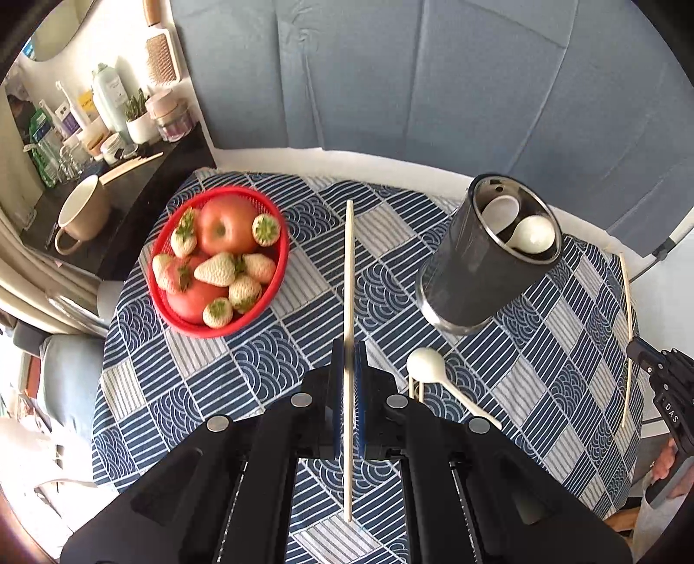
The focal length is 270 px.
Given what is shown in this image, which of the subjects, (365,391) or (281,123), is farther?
(281,123)

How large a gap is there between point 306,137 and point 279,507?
491 mm

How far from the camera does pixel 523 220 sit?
0.219 meters

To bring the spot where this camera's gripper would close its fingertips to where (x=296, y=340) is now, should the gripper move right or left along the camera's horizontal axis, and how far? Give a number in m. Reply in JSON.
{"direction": "left", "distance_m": 0.057}

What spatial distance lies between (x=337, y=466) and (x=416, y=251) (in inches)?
11.36

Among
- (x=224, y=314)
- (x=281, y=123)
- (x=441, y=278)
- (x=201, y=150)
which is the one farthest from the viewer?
(x=201, y=150)

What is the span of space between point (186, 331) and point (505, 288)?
31.1 cm

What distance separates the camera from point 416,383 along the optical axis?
28.1 cm

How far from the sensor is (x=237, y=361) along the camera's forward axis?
0.285 meters

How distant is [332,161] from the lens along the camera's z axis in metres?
0.451

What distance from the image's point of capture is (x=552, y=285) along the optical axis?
34.1cm

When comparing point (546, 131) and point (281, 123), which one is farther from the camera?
point (281, 123)

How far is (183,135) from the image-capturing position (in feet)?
1.232

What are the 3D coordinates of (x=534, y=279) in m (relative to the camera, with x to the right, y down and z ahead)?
(0.163, -0.002, 0.189)

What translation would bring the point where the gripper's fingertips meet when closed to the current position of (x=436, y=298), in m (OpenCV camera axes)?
(0.102, -0.017, 0.158)

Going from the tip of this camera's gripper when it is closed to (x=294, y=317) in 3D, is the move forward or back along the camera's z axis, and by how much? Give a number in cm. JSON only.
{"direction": "forward", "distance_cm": 18.0}

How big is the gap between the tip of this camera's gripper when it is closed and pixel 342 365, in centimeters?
3.3

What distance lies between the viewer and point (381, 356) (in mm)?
293

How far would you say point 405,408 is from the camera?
7.5cm

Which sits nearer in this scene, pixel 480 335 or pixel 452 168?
pixel 480 335

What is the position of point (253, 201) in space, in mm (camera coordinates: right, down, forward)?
(-104, -90, 280)

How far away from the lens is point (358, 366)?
101 mm

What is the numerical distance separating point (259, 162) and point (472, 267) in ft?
1.487

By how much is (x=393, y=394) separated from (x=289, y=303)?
0.812 ft

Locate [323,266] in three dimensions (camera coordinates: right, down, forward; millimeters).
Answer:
(-29, -20, 343)

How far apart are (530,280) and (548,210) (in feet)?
0.265

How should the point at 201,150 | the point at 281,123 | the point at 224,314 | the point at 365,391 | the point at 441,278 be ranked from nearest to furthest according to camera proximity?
the point at 365,391 < the point at 224,314 < the point at 441,278 < the point at 281,123 < the point at 201,150
